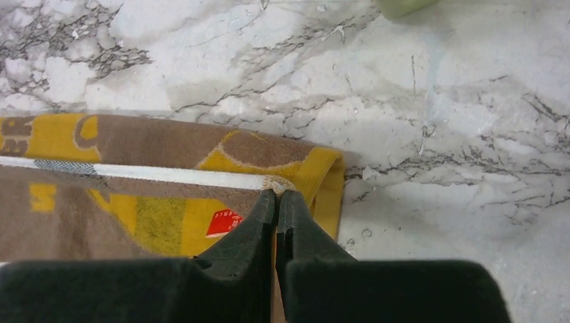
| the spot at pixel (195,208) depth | 258 millimeters |
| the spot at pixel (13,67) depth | 341 millimeters |
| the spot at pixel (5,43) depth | 344 millimeters |
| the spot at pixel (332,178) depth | 211 millimeters |
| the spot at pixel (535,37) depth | 173 millimeters |
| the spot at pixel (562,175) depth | 171 millimeters |
